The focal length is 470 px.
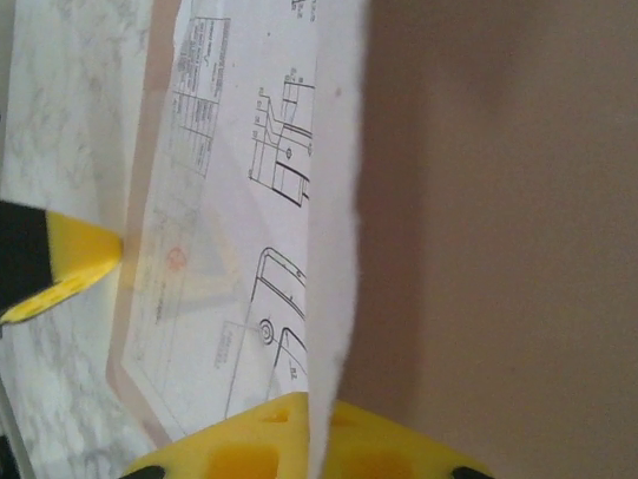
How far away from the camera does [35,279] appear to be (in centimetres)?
20.8

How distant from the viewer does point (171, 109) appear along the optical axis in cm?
20.8

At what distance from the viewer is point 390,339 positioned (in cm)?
12.0

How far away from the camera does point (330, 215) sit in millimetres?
136

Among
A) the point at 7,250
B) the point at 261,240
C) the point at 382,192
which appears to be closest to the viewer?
the point at 382,192

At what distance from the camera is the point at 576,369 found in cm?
8.7

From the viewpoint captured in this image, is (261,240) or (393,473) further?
(261,240)

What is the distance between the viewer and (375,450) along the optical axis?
0.071 meters

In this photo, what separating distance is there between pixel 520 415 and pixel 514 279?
2.8 centimetres

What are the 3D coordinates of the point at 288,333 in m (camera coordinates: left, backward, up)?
(0.010, -0.147, -0.030)

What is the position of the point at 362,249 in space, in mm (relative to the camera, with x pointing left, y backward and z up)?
(-12, -127, -3)

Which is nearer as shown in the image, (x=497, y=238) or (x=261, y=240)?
(x=497, y=238)

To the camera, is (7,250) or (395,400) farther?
(7,250)

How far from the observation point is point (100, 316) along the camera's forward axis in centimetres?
27.0

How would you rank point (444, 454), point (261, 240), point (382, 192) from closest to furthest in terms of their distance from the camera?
point (444, 454) < point (382, 192) < point (261, 240)

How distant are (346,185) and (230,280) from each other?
6.4 cm

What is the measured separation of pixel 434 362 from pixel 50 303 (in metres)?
0.210

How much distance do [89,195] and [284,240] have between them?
197mm

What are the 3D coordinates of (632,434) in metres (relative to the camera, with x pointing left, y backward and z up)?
(-0.054, -0.081, -0.034)

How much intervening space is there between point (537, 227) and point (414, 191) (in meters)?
0.031

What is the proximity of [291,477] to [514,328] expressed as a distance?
0.189 ft

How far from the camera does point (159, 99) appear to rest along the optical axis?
8.57 inches

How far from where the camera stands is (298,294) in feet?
0.473
